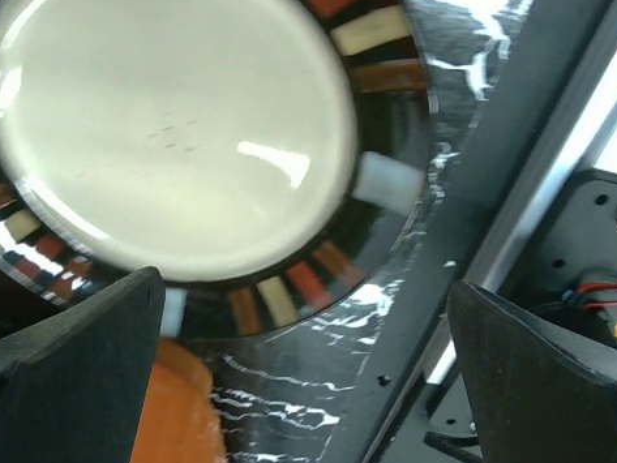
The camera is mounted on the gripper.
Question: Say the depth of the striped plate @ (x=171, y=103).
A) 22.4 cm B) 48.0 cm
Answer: A)

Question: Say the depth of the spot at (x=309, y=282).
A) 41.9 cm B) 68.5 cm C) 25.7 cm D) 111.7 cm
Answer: C)

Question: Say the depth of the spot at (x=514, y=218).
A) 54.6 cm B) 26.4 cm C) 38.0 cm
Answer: B)

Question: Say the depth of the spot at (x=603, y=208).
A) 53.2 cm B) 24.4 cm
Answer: B)

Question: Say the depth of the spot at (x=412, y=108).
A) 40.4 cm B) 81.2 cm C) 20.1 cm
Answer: C)

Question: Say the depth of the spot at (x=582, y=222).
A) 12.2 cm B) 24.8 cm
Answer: B)

